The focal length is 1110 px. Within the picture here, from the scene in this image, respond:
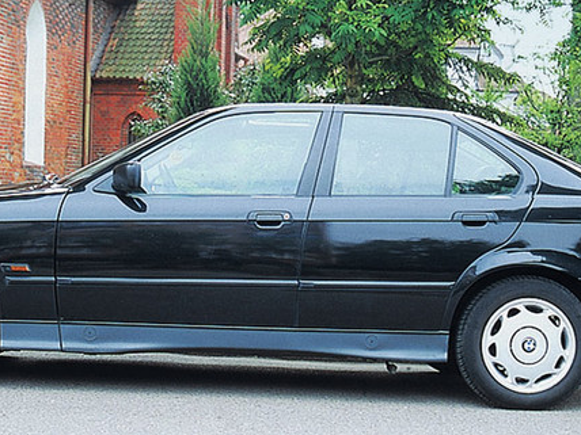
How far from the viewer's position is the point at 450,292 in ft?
20.8

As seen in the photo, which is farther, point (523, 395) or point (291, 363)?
point (291, 363)

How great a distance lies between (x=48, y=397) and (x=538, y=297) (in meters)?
2.87

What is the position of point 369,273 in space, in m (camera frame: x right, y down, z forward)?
(0.45, 0.32, 6.33)

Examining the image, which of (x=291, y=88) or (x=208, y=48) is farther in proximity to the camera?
(x=208, y=48)

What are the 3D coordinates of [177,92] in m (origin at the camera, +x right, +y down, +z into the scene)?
(-2.32, -2.55, 22.67)

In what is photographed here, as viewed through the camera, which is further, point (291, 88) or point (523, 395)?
point (291, 88)

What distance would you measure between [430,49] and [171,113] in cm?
969

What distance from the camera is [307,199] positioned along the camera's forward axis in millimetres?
6438

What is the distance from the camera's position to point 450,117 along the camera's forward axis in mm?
6739

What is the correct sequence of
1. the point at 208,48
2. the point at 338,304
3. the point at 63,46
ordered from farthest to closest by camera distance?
the point at 63,46, the point at 208,48, the point at 338,304

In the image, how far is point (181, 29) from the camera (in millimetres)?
32054

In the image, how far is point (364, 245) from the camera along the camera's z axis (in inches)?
250

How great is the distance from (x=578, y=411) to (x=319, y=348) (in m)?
1.58

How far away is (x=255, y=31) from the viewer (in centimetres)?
1414

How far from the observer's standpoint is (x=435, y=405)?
21.3ft

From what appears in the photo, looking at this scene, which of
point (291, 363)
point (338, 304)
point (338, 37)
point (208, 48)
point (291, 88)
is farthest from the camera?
point (208, 48)

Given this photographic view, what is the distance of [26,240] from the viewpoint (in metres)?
6.34

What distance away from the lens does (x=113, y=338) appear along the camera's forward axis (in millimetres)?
6355

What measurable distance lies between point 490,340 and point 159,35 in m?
27.2

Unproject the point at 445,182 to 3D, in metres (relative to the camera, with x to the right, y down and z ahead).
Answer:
(0.91, -0.21, 6.54)

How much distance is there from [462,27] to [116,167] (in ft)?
27.3

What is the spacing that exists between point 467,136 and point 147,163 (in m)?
1.92
